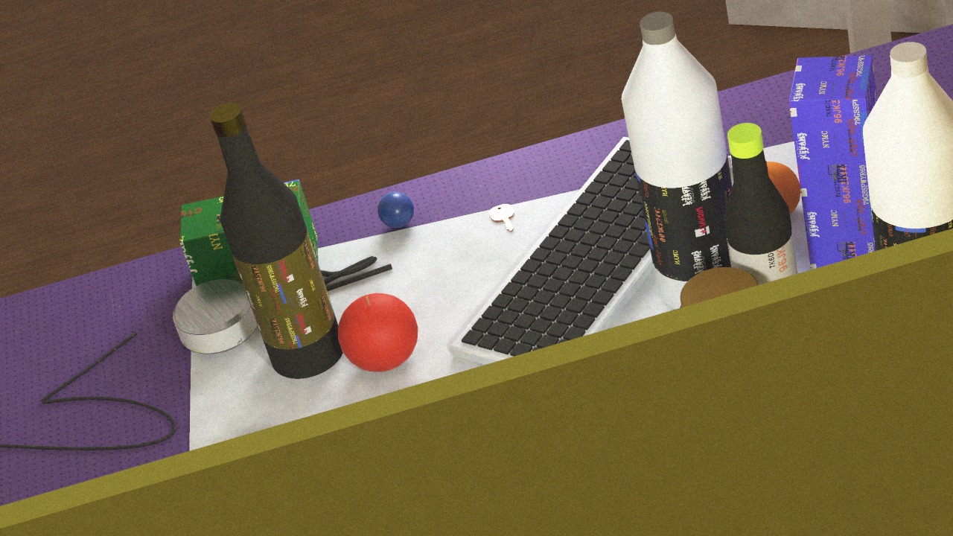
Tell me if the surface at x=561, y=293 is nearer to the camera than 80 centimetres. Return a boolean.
false
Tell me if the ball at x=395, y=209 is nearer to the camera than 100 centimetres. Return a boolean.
false
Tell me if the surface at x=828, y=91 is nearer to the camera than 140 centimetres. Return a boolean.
false
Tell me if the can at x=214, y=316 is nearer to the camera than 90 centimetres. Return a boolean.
false
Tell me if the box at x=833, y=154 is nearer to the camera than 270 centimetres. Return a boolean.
true
